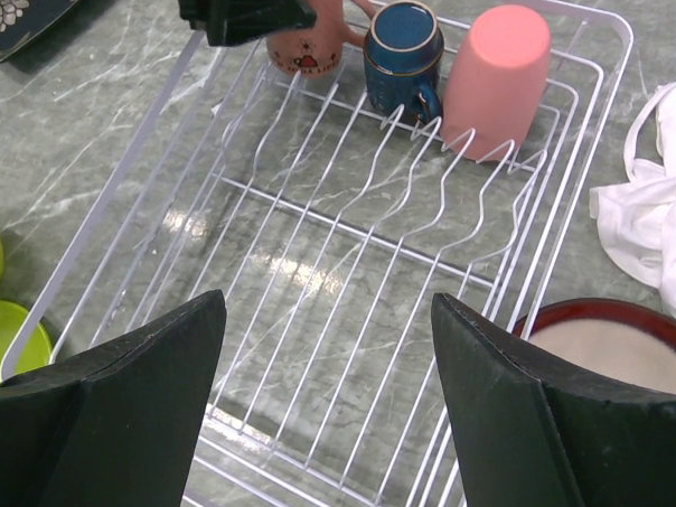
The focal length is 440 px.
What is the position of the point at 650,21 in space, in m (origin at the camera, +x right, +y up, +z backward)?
(0.302, 0.224, -0.415)

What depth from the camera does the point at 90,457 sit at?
7.2 centimetres

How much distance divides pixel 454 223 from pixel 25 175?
17.94 inches

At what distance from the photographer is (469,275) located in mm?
382

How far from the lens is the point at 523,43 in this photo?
28.3cm

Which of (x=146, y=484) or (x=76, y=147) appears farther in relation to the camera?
(x=76, y=147)

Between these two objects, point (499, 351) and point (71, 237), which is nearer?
point (499, 351)

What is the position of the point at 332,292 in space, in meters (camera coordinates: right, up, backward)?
(-0.005, -0.035, -0.396)

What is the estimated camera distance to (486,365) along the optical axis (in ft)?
0.297

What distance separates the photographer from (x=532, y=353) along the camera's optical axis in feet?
0.299

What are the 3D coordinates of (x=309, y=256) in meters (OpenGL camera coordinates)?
(-0.026, -0.003, -0.407)

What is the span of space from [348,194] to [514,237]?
0.501ft

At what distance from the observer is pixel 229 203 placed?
0.432 m

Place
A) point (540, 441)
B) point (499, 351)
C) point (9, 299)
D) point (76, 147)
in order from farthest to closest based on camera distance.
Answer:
1. point (76, 147)
2. point (9, 299)
3. point (499, 351)
4. point (540, 441)

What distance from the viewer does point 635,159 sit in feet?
1.244

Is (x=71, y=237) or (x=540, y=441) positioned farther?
(x=71, y=237)

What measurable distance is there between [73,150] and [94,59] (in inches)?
4.48

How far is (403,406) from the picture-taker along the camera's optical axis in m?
0.365

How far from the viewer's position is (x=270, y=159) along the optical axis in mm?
437

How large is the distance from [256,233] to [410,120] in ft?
0.584

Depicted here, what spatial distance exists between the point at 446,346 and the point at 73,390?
0.093 meters

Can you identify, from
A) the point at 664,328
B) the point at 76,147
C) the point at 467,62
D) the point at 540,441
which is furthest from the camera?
the point at 76,147

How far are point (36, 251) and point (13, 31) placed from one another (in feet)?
0.905
